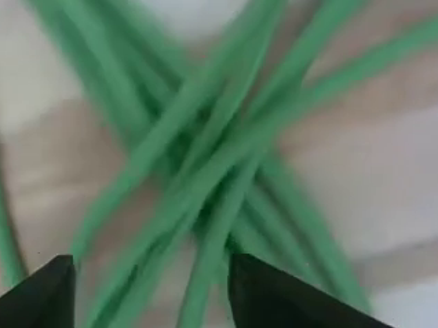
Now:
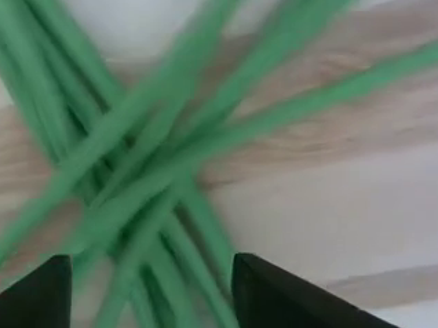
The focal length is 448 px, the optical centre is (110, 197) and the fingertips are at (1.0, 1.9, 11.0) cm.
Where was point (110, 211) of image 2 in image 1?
[193, 185]
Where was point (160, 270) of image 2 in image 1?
[246, 241]
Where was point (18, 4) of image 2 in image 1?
out of view
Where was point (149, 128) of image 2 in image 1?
[223, 98]
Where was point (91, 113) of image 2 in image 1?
[163, 91]
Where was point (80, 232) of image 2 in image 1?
[165, 209]
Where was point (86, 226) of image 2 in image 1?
[170, 203]
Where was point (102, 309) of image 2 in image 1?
[189, 288]
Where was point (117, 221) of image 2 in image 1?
[200, 195]
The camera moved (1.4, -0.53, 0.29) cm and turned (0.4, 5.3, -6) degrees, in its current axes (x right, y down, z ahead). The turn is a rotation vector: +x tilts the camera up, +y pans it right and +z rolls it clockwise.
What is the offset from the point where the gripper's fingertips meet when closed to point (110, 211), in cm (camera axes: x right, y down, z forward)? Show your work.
Match in image 1: (193, 185)
Lens distortion: small
Corrected for the turn = (193, 185) rotated by (-0.4, -5.3, 6) degrees = (151, 195)
Shift in x = 151 − 110 = 41 px
Pixels from centre = 151 − 110 = 41 px
Depth = (focal length × move right − pixels from centre × move ahead) ÷ shift = (448 × 1.4 − 41 × 0.29) ÷ 41 = (627.2 − 11.89) ÷ 41 = 615.31 ÷ 41 = 15.0 cm
Right of the camera = (x − centre x) × depth ÷ focal length = (110 − 110) × 15.0 ÷ 448 = 0.0 cm
Down from the camera = (y − centre y) × depth ÷ focal length = (211 − 197) × 15.0 ÷ 448 = 0.5 cm
From the fingertips = (right, down, depth) − fingertips = (0.0, 0.5, 15.0) − (1.0, 1.9, 11.0) = (-1.0, -1.4, 4.0) cm
Would the fingertips close on that exact spot? no
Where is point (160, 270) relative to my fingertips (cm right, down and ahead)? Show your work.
Match in image 1: (246, 241)
Lens distortion: small
Corrected for the turn = (246, 241) rotated by (-0.4, -5.3, 6) degrees = (197, 255)
Shift in x = 197 − 160 = 37 px
Pixels from centre = 197 − 110 = 87 px
Depth = (focal length × move right − pixels from centre × move ahead) ÷ shift = (448 × 1.4 − 87 × 0.29) ÷ 37 = (627.2 − 25.23) ÷ 37 = 601.97 ÷ 37 = 16.3 cm
Right of the camera = (x − centre x) × depth ÷ focal length = (160 − 110) × 16.3 ÷ 448 = 1.8 cm
Down from the camera = (y − centre y) × depth ÷ focal length = (270 − 197) × 16.3 ÷ 448 = 2.7 cm
From the fingertips = (right, down, depth) − fingertips = (1.8, 2.7, 16.3) − (1.0, 1.9, 11.0) = (0.8, 0.8, 5.3) cm
Would the fingertips close on that exact spot? no
